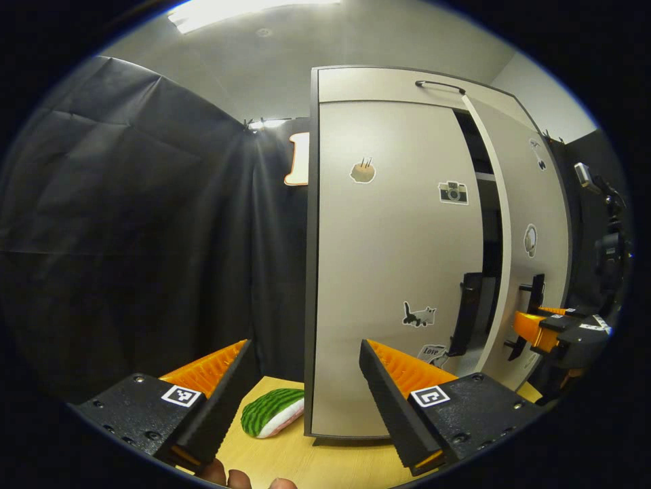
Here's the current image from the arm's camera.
The camera is separated from the surface at (168, 321) by 52.3 centimetres.
The camera is separated from the surface at (310, 363) by 30.6 centimetres.
The camera is separated from the surface at (470, 223) by 27.7 centimetres.
The camera is separated from the surface at (281, 142) by 96.7 centimetres.
The camera is separated from the surface at (476, 238) by 27.6 centimetres.
The camera is separated from the surface at (377, 117) by 30.0 centimetres.
The depth of the surface at (221, 317) is 76.1 centimetres.
